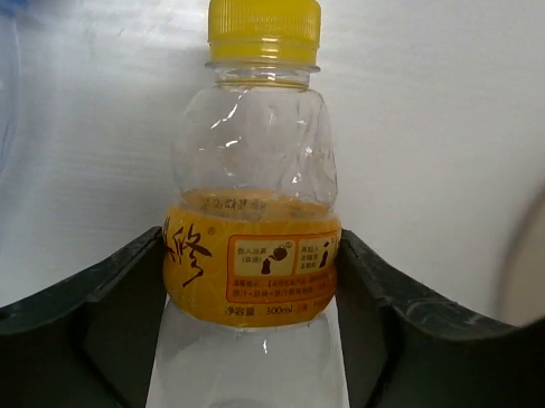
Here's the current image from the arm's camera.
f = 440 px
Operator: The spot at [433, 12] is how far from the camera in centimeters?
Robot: 19.2
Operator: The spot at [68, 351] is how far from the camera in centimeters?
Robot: 7.4
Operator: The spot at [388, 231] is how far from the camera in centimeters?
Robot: 22.1
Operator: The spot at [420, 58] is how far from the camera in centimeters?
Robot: 19.7
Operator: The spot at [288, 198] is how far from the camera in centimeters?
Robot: 11.8
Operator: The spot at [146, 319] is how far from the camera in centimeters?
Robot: 11.9
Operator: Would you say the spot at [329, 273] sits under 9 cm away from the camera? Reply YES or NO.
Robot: NO.
